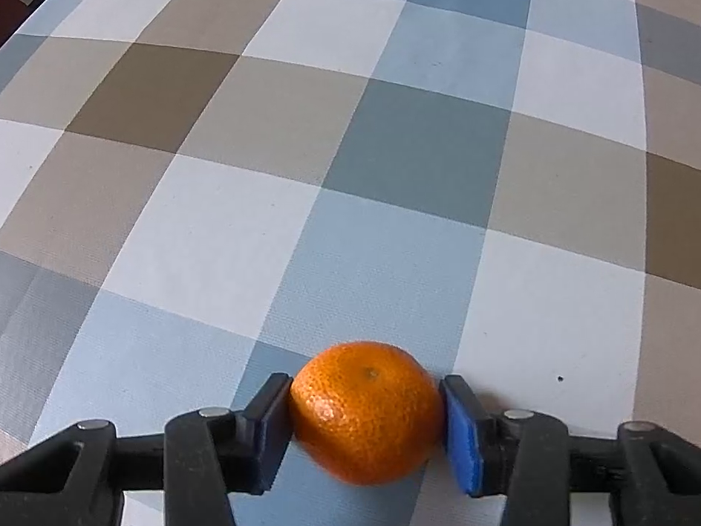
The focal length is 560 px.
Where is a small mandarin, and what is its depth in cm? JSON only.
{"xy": [364, 411], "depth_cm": 13.0}
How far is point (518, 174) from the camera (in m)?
0.22
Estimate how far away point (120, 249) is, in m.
0.20
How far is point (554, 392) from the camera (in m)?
0.17
